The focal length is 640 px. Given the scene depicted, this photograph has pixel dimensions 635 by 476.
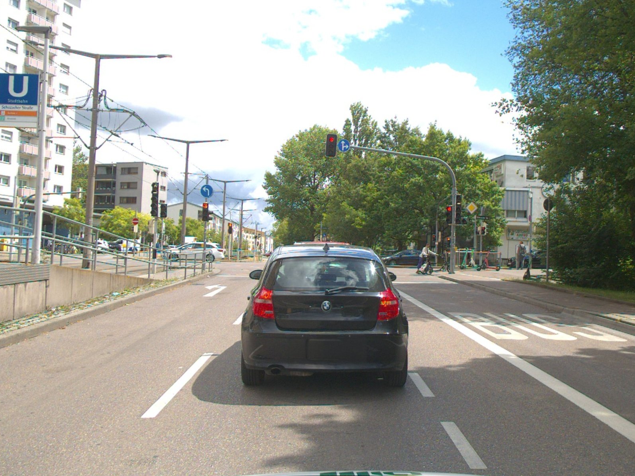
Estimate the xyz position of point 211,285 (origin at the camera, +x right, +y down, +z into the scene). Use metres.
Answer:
(-3.52, 1.49, 21.51)

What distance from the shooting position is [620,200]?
20447mm

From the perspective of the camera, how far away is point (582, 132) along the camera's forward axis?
618 inches

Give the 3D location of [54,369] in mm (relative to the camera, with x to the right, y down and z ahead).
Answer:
(-2991, 1427, 7415)

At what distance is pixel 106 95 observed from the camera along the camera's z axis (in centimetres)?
3032

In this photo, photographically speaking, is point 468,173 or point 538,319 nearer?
point 538,319

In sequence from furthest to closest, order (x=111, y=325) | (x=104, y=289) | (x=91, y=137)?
(x=91, y=137) → (x=104, y=289) → (x=111, y=325)

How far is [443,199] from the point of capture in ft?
189

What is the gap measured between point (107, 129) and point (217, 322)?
674 inches

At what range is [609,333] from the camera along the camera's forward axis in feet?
35.6

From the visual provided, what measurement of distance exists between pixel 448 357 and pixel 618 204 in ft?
65.7

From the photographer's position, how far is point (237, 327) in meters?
10.9

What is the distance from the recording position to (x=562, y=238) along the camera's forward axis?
2276cm

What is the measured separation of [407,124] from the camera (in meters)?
72.5

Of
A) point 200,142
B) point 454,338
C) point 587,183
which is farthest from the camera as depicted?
point 200,142

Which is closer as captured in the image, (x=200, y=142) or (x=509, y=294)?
(x=509, y=294)

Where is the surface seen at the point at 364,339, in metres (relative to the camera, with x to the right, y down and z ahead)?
(0.44, 0.90, 5.96)

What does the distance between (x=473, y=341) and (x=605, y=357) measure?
6.35 feet

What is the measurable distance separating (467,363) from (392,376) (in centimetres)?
186

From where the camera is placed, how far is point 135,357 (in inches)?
318

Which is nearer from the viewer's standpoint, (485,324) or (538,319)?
(485,324)

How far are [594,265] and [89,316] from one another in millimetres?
16666

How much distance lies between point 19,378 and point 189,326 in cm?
441
